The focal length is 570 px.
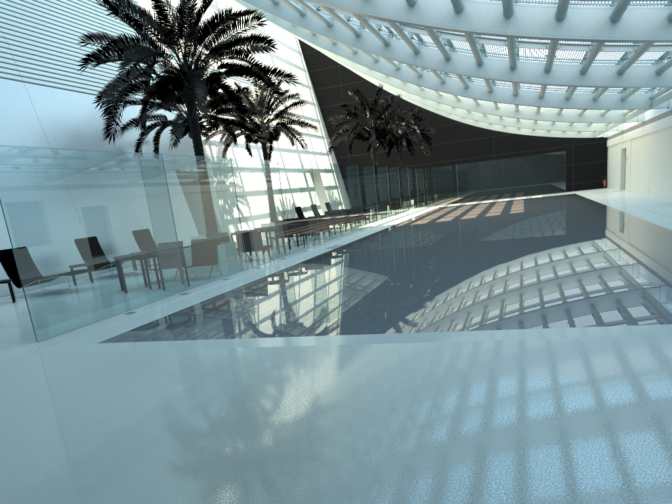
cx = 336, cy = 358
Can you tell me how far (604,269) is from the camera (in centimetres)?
895

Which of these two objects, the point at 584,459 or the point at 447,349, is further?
the point at 447,349

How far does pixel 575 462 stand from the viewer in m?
3.10

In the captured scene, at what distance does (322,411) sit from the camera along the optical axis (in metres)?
4.26

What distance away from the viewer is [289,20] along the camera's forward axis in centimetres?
1795

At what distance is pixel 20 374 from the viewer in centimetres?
639

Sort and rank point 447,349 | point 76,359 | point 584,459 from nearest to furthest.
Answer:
point 584,459
point 447,349
point 76,359

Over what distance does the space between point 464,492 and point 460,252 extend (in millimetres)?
10810

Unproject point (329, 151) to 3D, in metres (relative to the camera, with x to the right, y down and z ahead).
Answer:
(-0.38, -11.29, 31.27)

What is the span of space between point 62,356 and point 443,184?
37.2 meters

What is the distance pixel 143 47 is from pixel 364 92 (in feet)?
105

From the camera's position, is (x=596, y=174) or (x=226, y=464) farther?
(x=596, y=174)

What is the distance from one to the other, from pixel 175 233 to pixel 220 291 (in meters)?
1.43

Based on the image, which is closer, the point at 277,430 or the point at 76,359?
the point at 277,430

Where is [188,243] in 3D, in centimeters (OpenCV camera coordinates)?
(-303, -236, 1172)

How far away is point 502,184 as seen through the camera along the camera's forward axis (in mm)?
39224

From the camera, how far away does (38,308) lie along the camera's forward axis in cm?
809

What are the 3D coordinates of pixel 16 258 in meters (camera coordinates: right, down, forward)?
(-4.33, -1.36, 7.75)

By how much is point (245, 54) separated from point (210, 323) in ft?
26.0

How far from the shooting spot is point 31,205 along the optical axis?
800 centimetres

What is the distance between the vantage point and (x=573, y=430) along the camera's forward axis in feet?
11.4

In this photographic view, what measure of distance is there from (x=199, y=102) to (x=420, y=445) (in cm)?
1139

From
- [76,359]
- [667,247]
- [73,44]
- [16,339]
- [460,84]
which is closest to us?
[76,359]
